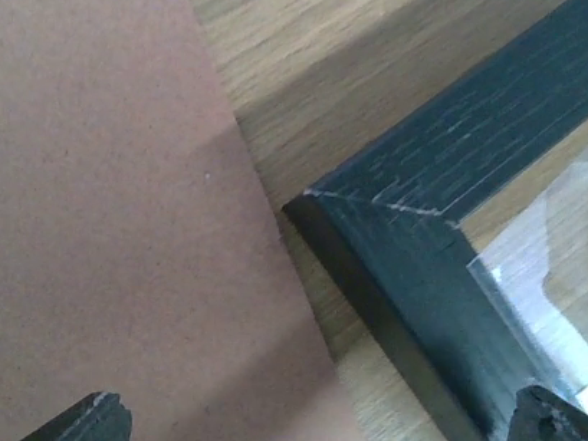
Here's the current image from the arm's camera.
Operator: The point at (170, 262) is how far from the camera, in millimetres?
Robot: 116
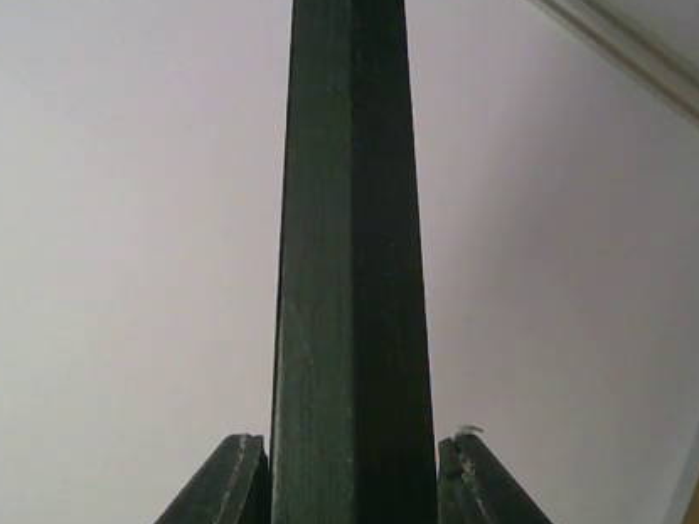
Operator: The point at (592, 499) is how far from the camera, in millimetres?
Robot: 546
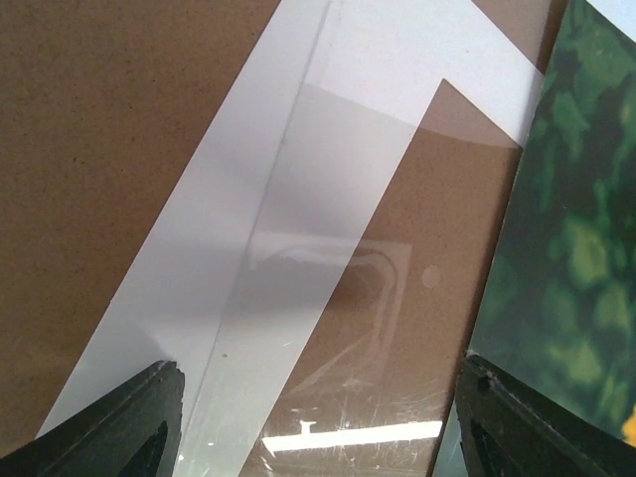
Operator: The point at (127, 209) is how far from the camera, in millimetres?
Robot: 90
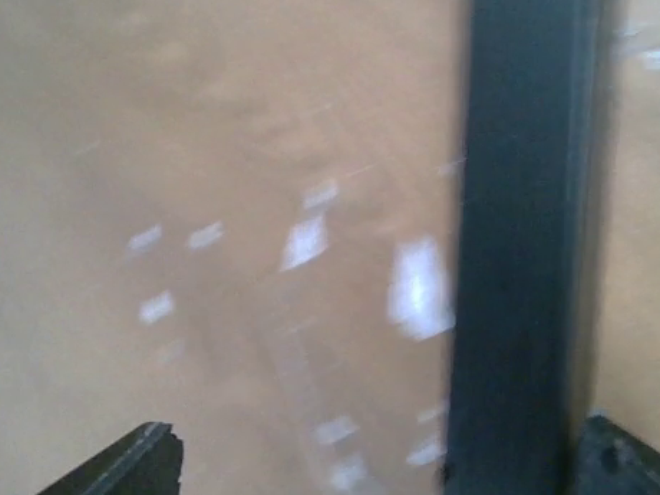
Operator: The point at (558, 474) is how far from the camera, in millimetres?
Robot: 110
